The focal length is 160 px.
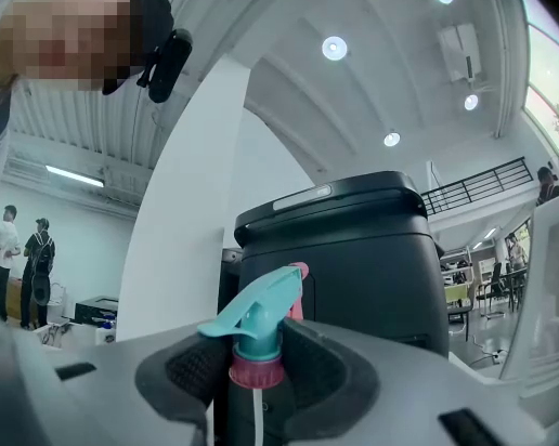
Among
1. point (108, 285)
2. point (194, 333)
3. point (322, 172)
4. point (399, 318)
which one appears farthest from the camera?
point (322, 172)

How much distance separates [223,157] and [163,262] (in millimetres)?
411

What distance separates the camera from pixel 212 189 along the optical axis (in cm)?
47.4

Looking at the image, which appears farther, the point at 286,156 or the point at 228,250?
the point at 286,156

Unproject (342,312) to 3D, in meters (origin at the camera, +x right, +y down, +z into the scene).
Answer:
(0.120, 0.160, 0.267)

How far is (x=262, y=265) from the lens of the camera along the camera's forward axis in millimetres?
400

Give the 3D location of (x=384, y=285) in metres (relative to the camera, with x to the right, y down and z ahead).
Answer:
(0.190, 0.106, 0.259)

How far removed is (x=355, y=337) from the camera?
6.4cm

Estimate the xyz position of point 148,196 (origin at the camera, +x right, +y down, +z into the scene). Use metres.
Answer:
(-0.316, -0.073, 0.327)

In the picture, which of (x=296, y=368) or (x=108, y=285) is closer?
(x=296, y=368)

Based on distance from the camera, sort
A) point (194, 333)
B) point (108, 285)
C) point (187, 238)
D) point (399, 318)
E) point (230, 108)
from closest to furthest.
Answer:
point (194, 333) → point (399, 318) → point (187, 238) → point (230, 108) → point (108, 285)

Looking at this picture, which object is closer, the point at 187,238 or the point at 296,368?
the point at 296,368

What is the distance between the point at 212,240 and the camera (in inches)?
16.74

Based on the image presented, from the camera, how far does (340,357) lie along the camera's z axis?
0.052 m

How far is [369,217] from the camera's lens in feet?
1.050

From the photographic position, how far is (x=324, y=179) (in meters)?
5.956

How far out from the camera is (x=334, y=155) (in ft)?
17.505

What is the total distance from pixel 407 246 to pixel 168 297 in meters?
0.509

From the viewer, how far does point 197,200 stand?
425 mm

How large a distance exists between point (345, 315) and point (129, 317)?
16.93 inches

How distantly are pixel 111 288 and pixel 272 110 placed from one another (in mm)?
5524

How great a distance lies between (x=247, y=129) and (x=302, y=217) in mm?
2467

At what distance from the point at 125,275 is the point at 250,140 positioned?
245.7cm
